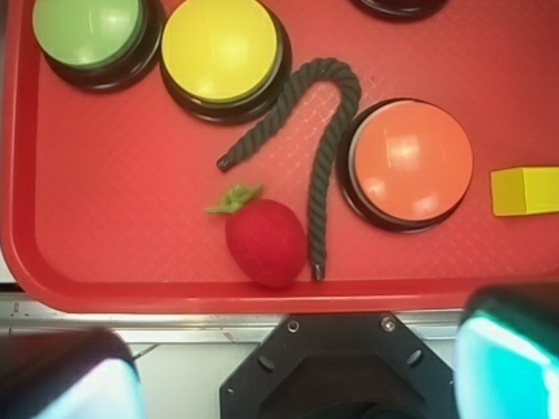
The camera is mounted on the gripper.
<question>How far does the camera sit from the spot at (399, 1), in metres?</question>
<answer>0.269 m</answer>
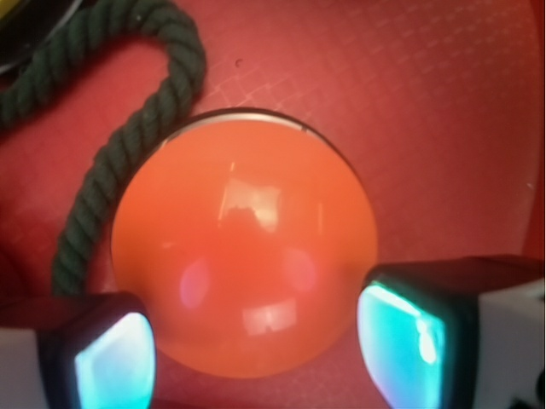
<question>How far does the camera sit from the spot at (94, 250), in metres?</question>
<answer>0.100 m</answer>
